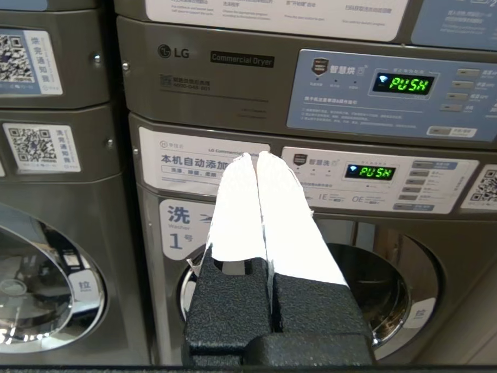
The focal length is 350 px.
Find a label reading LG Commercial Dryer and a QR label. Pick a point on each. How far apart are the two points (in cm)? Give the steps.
Label reading LG Commercial Dryer: at (351, 181), depth ≈ 51.9 cm
QR label: at (42, 144), depth ≈ 54.0 cm
Offset across the image ≈ 47.0 cm
Depth offset = 54.0 - 51.9 = 2.1 cm
Distance = √(offset across the image² + depth offset²) = √(47.0² + 2.1²) = 47.0 cm
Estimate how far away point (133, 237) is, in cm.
71.1
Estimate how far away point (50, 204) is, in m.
0.613
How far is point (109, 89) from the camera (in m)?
0.521
